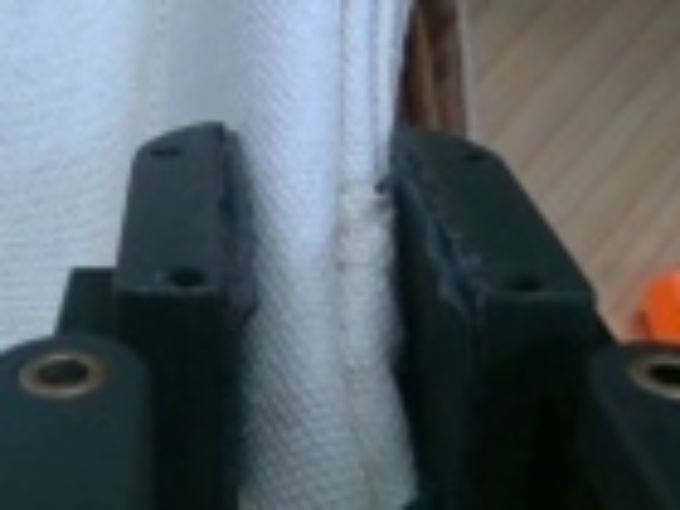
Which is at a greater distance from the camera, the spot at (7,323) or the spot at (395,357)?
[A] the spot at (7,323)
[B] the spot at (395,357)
[A] the spot at (7,323)
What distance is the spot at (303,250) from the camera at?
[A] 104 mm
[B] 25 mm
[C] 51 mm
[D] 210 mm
[A] 104 mm
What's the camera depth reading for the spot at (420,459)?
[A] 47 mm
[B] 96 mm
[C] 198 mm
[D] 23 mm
[B] 96 mm
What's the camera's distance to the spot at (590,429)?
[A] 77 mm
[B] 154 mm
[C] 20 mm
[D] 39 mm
[A] 77 mm
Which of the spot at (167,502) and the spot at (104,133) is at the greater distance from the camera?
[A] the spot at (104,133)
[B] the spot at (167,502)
[A] the spot at (104,133)
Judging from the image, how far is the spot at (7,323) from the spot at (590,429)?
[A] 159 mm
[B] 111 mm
[B] 111 mm
